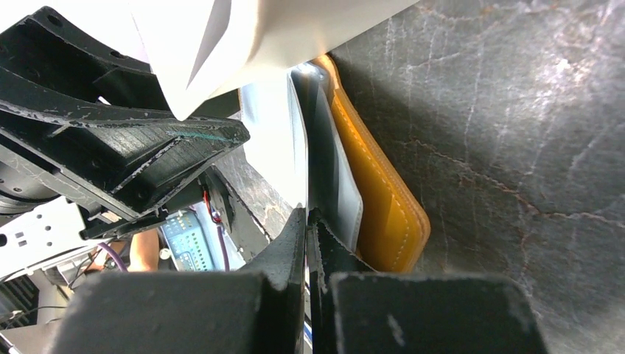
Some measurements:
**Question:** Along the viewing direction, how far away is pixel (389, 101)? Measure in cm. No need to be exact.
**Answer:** 11 centimeters

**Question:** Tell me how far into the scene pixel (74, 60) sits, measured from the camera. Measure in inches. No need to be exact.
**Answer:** 7 inches

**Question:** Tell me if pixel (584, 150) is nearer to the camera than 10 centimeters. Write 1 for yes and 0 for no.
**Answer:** 1

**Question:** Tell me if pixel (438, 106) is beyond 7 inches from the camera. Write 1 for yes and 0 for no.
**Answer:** 0

